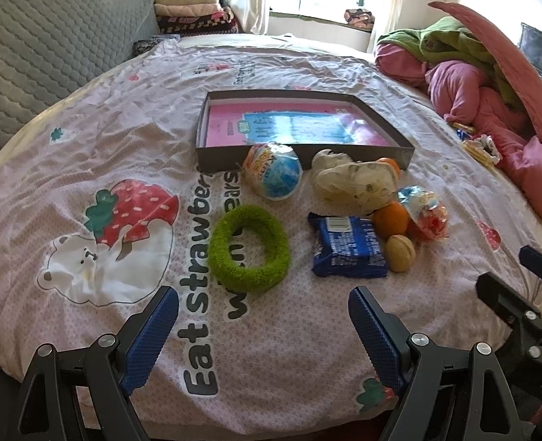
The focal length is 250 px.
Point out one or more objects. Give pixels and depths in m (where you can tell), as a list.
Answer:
- shallow box [301,157]
- bed [71,157]: 0.282 m

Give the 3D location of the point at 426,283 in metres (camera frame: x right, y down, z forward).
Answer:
(0.146, 0.058, 0.193)

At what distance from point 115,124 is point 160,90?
0.17 metres

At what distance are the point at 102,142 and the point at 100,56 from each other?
82.9cm

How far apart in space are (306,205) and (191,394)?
19.9 centimetres

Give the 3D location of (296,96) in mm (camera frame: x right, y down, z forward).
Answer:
(51, -247, 444)

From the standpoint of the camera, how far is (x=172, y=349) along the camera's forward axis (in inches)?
5.76

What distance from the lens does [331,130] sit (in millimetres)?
376

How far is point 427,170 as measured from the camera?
34.1 centimetres

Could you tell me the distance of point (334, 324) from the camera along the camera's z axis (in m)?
0.17

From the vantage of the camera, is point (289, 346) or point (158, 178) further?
point (158, 178)

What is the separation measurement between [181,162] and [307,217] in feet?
0.57

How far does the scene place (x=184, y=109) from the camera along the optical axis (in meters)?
0.40

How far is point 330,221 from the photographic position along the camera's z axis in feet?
0.71

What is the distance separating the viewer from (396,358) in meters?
0.06

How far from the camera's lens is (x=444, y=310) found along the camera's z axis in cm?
17.2

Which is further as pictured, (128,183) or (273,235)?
(128,183)
